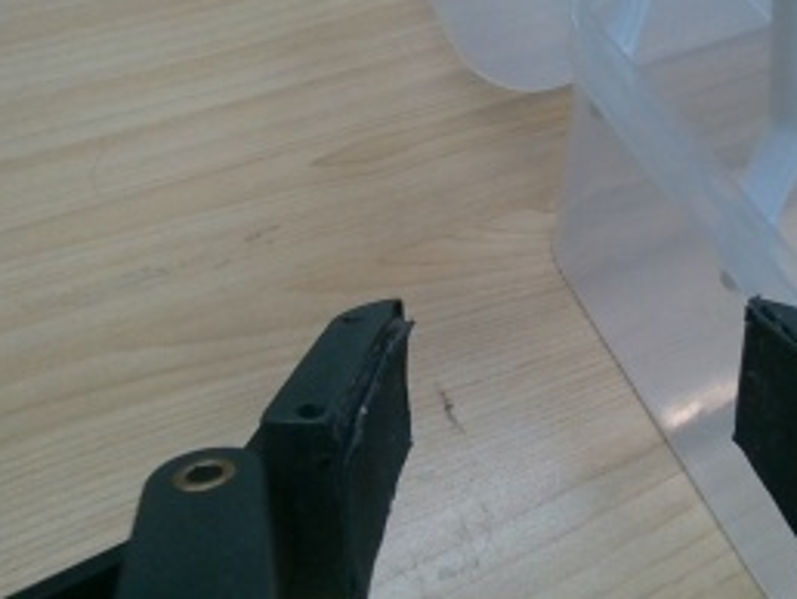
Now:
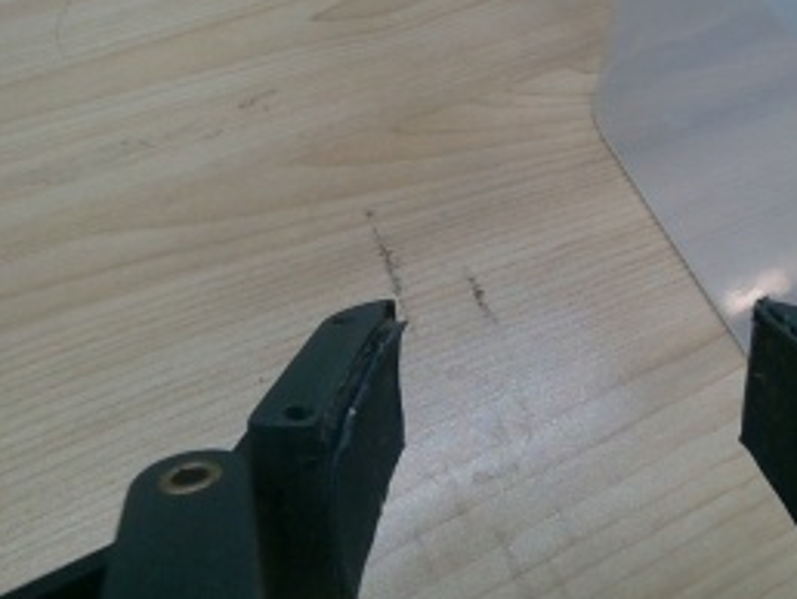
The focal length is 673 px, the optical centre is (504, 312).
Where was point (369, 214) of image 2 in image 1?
hidden
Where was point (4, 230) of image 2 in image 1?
[35, 346]
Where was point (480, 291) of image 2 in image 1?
[449, 405]
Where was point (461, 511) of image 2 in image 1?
out of view
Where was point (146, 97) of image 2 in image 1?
[166, 230]
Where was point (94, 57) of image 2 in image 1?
[123, 195]
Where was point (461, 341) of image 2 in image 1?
[432, 449]
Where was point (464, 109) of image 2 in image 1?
[441, 243]
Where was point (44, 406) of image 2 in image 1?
[60, 505]
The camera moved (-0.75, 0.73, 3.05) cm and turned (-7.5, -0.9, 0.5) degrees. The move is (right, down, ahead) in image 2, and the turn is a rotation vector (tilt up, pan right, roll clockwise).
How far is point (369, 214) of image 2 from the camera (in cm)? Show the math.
Match in image 1: hidden, so can't triangulate
Depth ≈ 20.2 cm
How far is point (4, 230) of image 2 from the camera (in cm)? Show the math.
Match in image 1: (35, 346)
Lens distortion: small
Corrected for the turn = (35, 346) rotated by (7.5, 0.9, -0.5) degrees = (50, 262)
Shift in x = 50 - 4 = 46 px
Pixels from centre = 50 - 504 = -454 px
Depth = (focal length × move right - pixels from centre × move ahead) / shift = (673 × (-0.75) - (-454) × 3.05) / 46 = (-504.75 - (-1384.7)) / 46 = 879.95 / 46 = 19.1 cm
